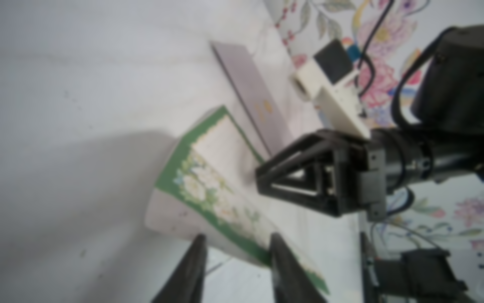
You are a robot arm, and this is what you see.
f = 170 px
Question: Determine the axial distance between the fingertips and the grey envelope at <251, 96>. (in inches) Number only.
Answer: 8.1

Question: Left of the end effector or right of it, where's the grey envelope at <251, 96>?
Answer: right

